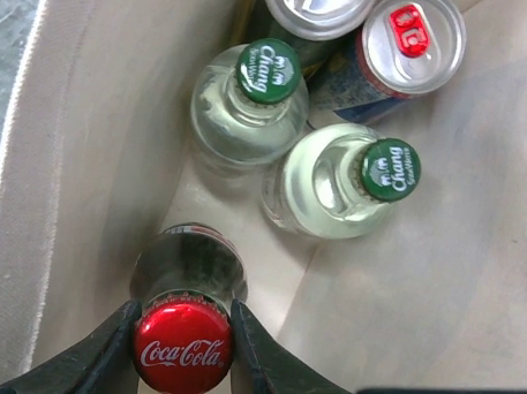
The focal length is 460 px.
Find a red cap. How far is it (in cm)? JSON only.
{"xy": [198, 347], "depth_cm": 10.1}
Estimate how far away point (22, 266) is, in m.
0.114
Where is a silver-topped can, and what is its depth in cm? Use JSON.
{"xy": [406, 51], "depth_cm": 22.1}
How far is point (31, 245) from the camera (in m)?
0.116
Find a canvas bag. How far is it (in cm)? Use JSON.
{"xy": [444, 298], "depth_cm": 22.9}
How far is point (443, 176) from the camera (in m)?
0.254
